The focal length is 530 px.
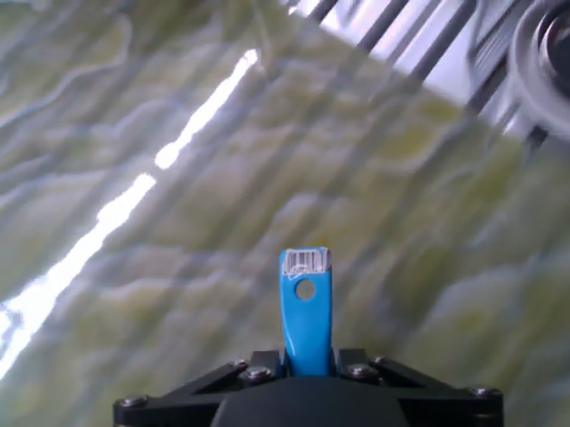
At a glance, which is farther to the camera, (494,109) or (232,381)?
(494,109)

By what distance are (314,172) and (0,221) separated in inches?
7.66

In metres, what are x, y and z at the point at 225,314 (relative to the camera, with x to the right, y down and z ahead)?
(-0.033, 0.057, 0.303)

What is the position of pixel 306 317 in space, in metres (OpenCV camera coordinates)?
(0.006, 0.029, 0.152)

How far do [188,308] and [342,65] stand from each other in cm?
17.5

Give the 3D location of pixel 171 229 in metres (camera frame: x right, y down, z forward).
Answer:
(-0.067, 0.009, 0.323)

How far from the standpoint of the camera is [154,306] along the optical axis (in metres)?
0.311

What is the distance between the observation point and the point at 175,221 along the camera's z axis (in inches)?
12.75

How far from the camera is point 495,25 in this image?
0.327 m

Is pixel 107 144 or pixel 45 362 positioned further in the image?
pixel 107 144

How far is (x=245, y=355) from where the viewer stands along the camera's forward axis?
0.970 ft

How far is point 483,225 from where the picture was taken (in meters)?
0.293

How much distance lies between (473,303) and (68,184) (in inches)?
9.86

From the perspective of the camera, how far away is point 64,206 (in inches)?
13.30

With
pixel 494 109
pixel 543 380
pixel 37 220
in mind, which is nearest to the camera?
pixel 543 380

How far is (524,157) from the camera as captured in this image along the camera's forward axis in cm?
30.0

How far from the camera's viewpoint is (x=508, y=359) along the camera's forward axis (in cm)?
27.3

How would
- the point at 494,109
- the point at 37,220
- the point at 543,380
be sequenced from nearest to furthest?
the point at 543,380, the point at 494,109, the point at 37,220

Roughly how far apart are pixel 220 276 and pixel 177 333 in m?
0.039

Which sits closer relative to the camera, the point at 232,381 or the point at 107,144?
the point at 232,381

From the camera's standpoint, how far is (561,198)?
29.1 centimetres

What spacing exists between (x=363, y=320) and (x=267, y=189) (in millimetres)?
95

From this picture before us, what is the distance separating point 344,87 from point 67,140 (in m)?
0.179
